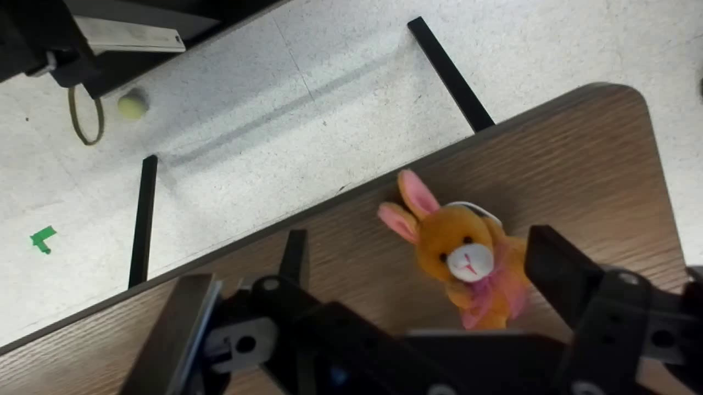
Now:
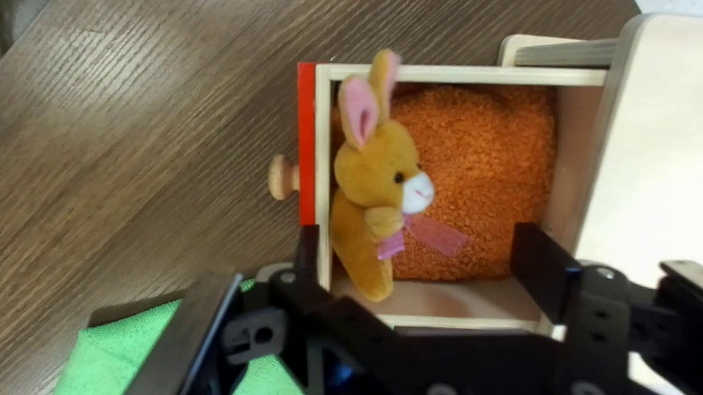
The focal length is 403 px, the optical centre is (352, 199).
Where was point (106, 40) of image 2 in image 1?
hidden
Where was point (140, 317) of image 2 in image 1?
out of view
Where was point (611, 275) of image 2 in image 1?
on the gripper
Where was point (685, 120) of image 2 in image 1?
out of view
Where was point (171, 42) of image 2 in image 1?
hidden
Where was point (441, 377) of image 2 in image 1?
on the gripper
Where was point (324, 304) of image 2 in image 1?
on the gripper
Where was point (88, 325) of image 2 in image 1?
out of view
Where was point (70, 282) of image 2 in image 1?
out of view
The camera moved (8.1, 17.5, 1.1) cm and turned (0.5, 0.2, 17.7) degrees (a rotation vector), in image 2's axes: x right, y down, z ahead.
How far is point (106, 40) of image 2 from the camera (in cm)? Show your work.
In image 1: hidden, so can't triangulate
Estimated depth ≈ 21.9 cm
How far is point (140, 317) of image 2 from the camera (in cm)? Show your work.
In image 1: out of view, so can't triangulate
Estimated depth ≈ 26.8 cm
